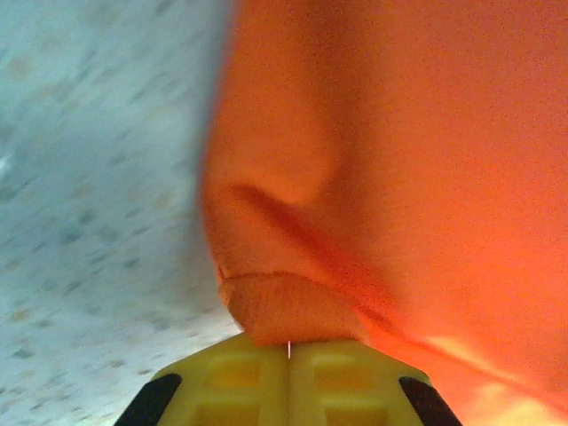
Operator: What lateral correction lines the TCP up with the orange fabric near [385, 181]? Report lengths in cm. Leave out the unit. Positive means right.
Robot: 2.4
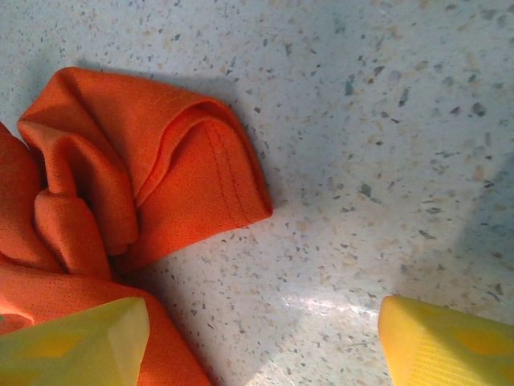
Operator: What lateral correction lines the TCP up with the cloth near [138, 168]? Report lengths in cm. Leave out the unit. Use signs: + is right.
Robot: -5.8
